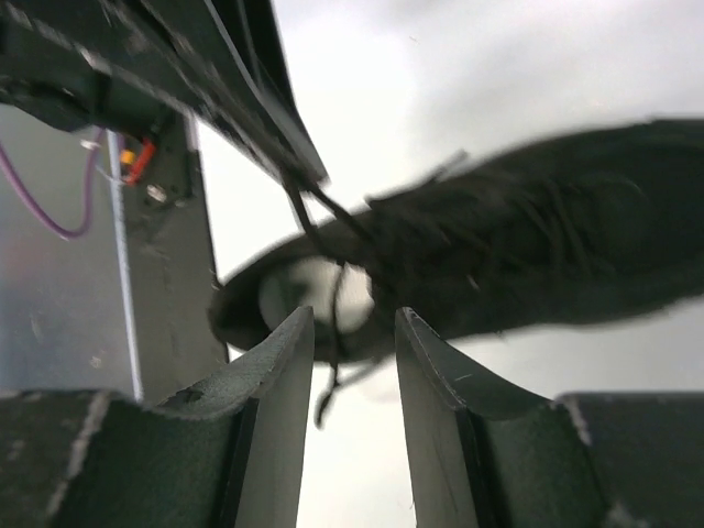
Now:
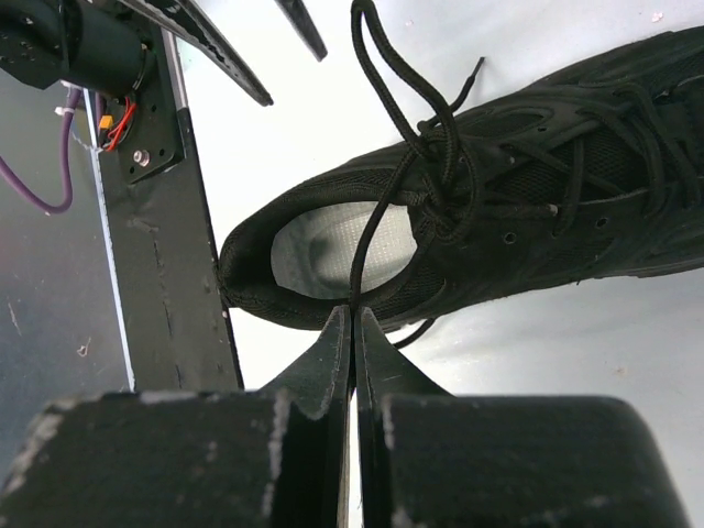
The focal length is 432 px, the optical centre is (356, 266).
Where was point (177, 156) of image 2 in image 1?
[186, 193]
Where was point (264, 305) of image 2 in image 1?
[247, 343]
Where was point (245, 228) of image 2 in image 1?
[235, 276]
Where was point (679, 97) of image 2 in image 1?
[584, 191]
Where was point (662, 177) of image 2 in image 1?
[561, 260]
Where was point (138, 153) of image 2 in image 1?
[152, 188]
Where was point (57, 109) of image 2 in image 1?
[83, 142]
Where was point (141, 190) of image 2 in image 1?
[154, 221]
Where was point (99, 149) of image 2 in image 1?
[119, 181]
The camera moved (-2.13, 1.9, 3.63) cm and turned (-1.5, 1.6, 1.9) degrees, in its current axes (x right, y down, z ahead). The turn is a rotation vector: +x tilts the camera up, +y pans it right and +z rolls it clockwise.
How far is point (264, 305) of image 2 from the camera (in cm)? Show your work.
In image 1: (247, 343)
Lens distortion: small
With the camera's turn undone = (247, 343) rotated by (1.5, -1.6, -1.9) degrees = (237, 336)
Disparity in y = 336 − 305 = 31 px
Pixels from centre = 336 − 266 = 70 px
Depth = (focal length × move down − pixels from centre × move ahead) ÷ disparity = (432 × 1.9 − 70 × 3.63) ÷ 31 = (820.8 − 254.1) ÷ 31 = 566.7 ÷ 31 = 18.3 cm
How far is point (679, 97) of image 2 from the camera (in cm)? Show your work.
In image 1: (584, 191)
Lens distortion: small
With the camera's turn undone = (584, 191) rotated by (1.5, -1.6, -1.9) degrees = (567, 173)
Disparity in x = 567 − 679 = -112 px
Pixels from centre = 567 − 356 = 211 px
Depth = (focal length × move right − pixels from centre × move ahead) ÷ disparity = (432 × (-2.13) − 211 × 3.63) ÷ (-112) = (-920.16 − 765.93) ÷ (-112) = -1686.09 ÷ (-112) = 15.1 cm
